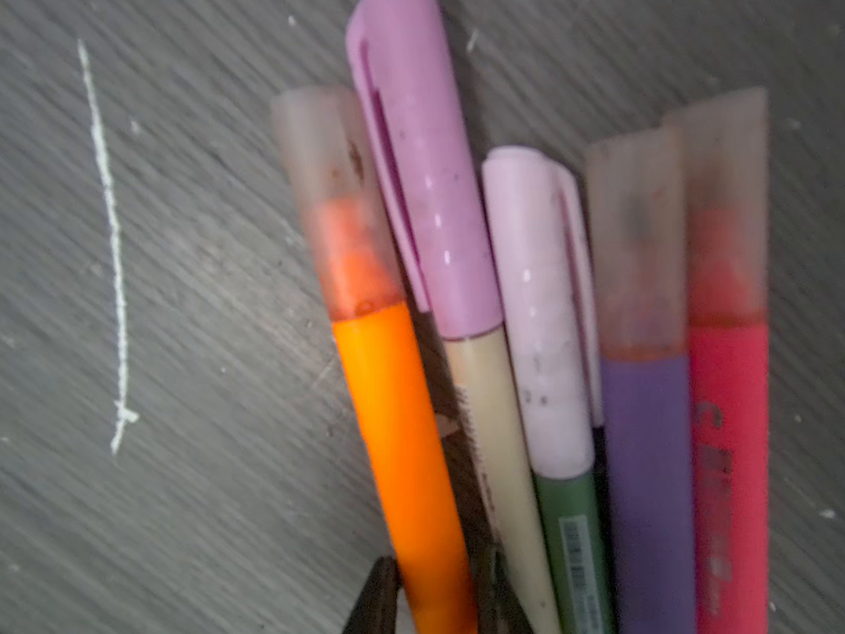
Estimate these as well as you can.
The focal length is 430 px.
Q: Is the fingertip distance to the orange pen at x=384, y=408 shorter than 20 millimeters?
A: nope
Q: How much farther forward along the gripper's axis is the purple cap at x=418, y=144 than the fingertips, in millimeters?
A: approximately 15 millimeters
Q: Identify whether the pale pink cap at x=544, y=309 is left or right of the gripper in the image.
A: right
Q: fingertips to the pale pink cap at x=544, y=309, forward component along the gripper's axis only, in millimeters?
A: approximately 8 millimeters
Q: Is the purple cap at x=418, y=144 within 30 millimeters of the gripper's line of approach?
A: nope
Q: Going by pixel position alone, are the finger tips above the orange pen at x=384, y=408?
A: nope
